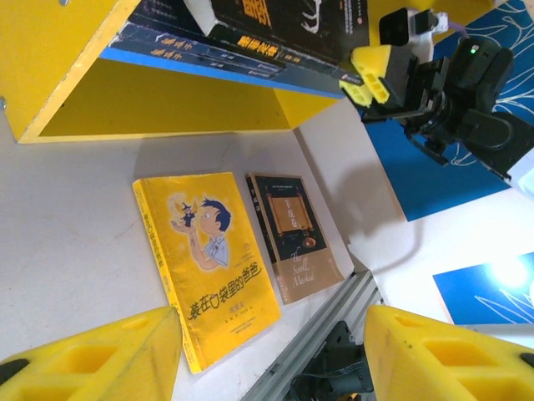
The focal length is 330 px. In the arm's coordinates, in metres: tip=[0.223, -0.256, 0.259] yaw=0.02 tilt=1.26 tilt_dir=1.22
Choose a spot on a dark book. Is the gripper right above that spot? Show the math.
Dark book: pixel (310, 33)
Where the gripper would land: (3, 393)
Error right in the image ≈ 0.060 m
Error up in the image ≈ 0.263 m
Image right, in the arm's axes = (cos(yaw), sin(yaw)) = (cos(0.02), sin(0.02)) = (1.000, 0.020)
Image up, in the arm's axes = (-sin(yaw), cos(yaw)) = (-0.020, 1.000)
Move = error right × image right + error up × image up = 0.060 × (1.000, 0.020) + 0.263 × (-0.020, 1.000) = (0.055, 0.264) m
New position = tip + move = (0.223, -0.256) + (0.055, 0.264) = (0.278, 0.008) m
Length of the move = √(0.055² + 0.264²) = 0.270 m
Lined up (within 0.02 m)? 0.270 ≥ 0.02, so no
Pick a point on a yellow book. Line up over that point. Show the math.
Yellow book: pixel (212, 271)
Where the gripper would land: (3, 393)
Error right in the image ≈ 0.150 m
Error up in the image ≈ 0.134 m
Image right, in the arm's axes = (cos(yaw), sin(yaw)) = (cos(0.02), sin(0.02)) = (1.000, 0.020)
Image up, in the arm's axes = (-sin(yaw), cos(yaw)) = (-0.020, 1.000)
Move = error right × image right + error up × image up = 0.150 × (1.000, 0.020) + 0.134 × (-0.020, 1.000) = (0.147, 0.137) m
New position = tip + move = (0.223, -0.256) + (0.147, 0.137) = (0.370, -0.119) m
Length of the move = √(0.147² + 0.137²) = 0.201 m
Already lined up (within 0.02 m)? 0.201 ≥ 0.02, so no
